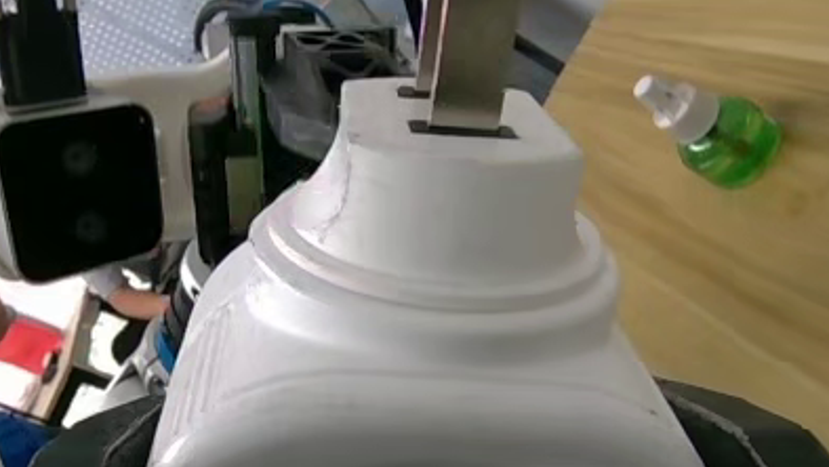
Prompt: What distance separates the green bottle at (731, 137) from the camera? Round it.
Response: 43 centimetres.

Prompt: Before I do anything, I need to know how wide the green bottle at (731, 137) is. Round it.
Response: 4 centimetres.

